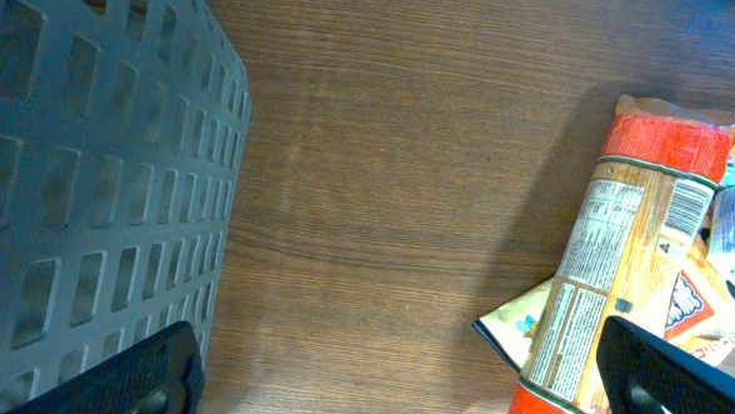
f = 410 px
The end effector points straight at the grey basket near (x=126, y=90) after shifting 11.2 centimetres to the left and 3.9 centimetres up.
Only counting the approach direction, the grey basket is forward of the fingertip plane by 9.7 centimetres.
